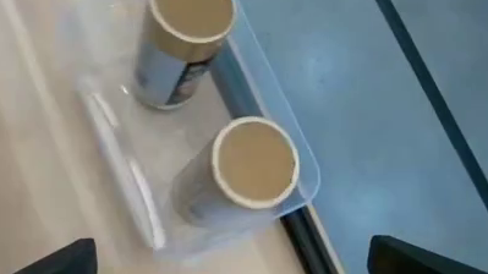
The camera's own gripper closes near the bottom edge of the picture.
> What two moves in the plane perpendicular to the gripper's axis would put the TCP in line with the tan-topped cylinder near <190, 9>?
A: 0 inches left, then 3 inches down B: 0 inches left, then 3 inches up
B: 0 inches left, then 3 inches up
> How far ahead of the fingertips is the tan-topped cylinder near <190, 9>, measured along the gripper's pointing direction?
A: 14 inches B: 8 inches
B: 8 inches
